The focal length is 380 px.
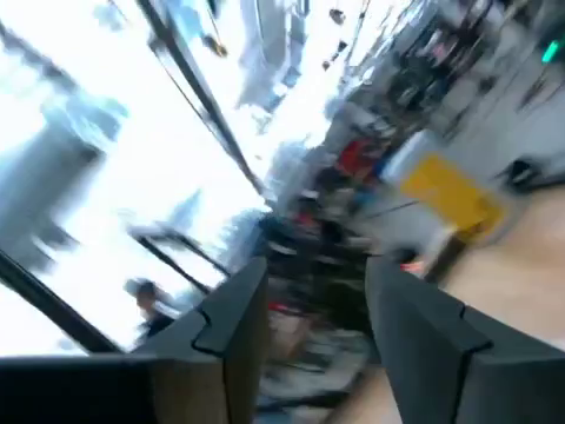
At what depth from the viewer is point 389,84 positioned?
19.025ft

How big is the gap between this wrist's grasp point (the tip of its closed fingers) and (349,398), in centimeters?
71.3

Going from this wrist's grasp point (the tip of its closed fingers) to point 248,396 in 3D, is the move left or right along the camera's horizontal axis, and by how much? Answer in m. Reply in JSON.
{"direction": "left", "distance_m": 0.018}

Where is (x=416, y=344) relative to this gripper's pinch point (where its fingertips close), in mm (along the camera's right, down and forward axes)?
(15, 9, -33)

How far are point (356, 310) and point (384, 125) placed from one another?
5.597 meters

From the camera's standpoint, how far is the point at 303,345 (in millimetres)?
1997

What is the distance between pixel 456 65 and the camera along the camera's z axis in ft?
18.110

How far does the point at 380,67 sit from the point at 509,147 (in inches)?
109.13

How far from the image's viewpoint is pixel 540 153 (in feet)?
9.485

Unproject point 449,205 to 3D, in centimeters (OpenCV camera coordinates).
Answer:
(28.1, -1.1, 63.9)

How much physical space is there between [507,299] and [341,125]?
577.0cm

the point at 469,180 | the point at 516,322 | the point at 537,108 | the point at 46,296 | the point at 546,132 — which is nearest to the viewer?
the point at 516,322

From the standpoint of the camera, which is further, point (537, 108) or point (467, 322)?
point (537, 108)

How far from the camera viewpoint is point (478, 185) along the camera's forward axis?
62.6 cm

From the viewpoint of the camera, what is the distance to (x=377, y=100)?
19.277ft

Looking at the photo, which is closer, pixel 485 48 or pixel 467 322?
pixel 467 322

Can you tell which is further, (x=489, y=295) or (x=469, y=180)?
(x=469, y=180)

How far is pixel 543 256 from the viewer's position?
486 millimetres

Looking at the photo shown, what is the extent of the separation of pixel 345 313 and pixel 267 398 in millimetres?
224

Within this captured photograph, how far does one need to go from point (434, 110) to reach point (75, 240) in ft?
16.871

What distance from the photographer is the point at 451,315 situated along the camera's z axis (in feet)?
0.234

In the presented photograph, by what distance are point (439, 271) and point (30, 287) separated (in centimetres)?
81.5

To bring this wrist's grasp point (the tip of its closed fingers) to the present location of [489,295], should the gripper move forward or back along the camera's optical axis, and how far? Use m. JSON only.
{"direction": "forward", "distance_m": 0.434}

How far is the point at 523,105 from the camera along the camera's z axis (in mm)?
3938

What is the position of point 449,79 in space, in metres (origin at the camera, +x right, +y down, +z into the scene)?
(2.479, -1.970, 5.612)

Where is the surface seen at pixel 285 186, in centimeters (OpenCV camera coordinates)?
(4.7, -39.2, 589.0)

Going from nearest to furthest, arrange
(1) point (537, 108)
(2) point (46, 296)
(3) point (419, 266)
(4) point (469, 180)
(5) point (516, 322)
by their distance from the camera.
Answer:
(5) point (516, 322)
(4) point (469, 180)
(2) point (46, 296)
(3) point (419, 266)
(1) point (537, 108)
